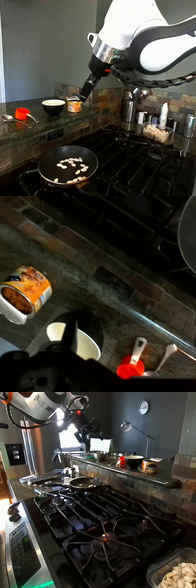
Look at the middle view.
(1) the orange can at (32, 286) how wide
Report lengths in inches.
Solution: 3 inches.
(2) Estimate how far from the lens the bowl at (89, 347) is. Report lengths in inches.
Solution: 17 inches.
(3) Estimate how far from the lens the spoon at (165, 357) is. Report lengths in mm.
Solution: 432 millimeters.
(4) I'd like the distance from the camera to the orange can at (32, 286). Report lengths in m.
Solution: 0.40 meters.
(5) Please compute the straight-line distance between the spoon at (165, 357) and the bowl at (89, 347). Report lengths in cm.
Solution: 15 centimeters.
